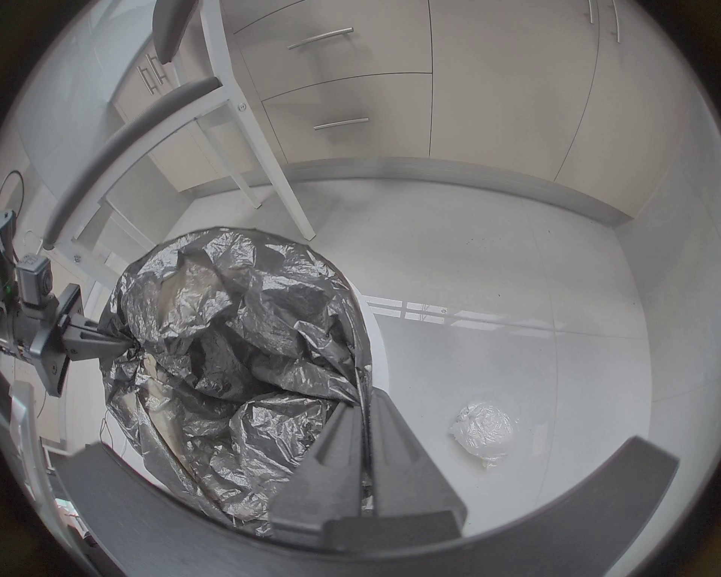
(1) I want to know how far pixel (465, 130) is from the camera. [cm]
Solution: 35.1 cm.
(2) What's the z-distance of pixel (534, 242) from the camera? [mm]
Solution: 402 mm.
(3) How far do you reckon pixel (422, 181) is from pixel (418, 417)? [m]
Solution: 0.646 m.
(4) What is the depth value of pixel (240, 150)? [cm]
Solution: 52.0 cm.
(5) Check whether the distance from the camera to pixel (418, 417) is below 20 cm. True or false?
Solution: False.
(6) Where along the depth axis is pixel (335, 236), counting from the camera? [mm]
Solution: 507 mm.
